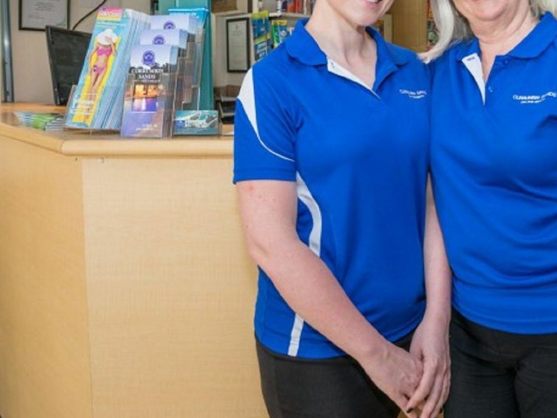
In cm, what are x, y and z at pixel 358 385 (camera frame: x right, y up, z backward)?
(14, -30, -113)

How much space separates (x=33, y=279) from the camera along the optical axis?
6.65ft

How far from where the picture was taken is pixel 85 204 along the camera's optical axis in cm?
159

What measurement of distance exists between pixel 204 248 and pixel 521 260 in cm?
80

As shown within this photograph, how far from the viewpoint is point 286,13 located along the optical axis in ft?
14.1

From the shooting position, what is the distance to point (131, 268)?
162cm

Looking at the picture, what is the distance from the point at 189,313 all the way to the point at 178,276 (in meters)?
0.09

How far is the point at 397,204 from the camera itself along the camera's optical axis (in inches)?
42.7

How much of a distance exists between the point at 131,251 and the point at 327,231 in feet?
2.26

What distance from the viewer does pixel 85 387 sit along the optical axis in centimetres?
171

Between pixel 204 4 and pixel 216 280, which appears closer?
pixel 216 280

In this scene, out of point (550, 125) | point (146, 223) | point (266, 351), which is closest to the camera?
point (550, 125)

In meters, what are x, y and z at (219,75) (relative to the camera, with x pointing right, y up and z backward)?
(-0.41, 0.98, -4.75)

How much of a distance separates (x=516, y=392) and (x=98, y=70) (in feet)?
4.01

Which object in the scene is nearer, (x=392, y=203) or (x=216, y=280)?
(x=392, y=203)

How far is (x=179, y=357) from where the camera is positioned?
1655 mm

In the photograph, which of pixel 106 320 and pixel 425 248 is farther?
pixel 106 320

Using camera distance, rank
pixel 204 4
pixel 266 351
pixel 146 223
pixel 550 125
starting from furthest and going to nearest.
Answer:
1. pixel 204 4
2. pixel 146 223
3. pixel 266 351
4. pixel 550 125

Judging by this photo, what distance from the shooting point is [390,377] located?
108cm

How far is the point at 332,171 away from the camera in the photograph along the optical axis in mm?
1031

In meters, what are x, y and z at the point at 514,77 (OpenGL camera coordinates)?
(0.40, 0.22, -1.03)

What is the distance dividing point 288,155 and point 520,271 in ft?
1.44

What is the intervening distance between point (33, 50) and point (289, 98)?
3058 millimetres
